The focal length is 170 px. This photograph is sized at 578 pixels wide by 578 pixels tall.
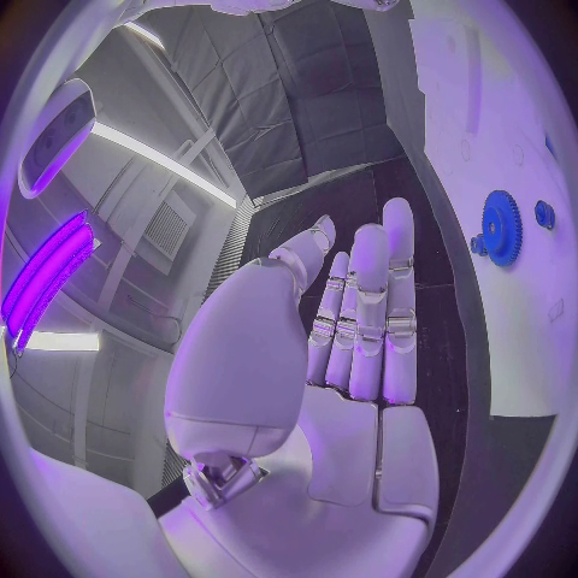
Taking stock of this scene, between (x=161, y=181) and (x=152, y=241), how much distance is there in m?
0.486

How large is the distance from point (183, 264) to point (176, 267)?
84mm

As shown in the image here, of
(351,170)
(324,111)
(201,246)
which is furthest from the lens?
(201,246)

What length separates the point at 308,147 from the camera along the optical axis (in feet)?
3.189

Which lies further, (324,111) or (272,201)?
(272,201)

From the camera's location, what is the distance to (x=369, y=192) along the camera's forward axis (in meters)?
0.835

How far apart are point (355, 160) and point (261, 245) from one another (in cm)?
82.7

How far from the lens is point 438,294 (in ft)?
1.639

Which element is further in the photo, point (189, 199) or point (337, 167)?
point (189, 199)

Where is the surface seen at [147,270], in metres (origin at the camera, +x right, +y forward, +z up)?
(-1.357, 1.177, 0.154)

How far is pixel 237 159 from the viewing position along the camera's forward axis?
3.579ft

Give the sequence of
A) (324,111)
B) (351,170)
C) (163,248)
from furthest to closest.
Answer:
1. (163,248)
2. (351,170)
3. (324,111)

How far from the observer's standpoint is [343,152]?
0.946 meters

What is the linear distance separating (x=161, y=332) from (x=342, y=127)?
1.941m

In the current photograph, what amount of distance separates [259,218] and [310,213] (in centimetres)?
49.8

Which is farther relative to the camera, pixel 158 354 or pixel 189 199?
pixel 189 199

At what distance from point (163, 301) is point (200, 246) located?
630 mm

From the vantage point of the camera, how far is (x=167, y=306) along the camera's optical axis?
51.41 inches

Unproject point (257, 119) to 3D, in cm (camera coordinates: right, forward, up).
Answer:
(-23.4, 84.4, 90.2)

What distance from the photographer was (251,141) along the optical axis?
3.183 feet

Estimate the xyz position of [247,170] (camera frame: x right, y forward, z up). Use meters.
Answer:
(-0.364, 1.161, 0.778)

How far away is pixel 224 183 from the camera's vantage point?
1.963m

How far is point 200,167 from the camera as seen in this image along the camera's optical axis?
164.1cm
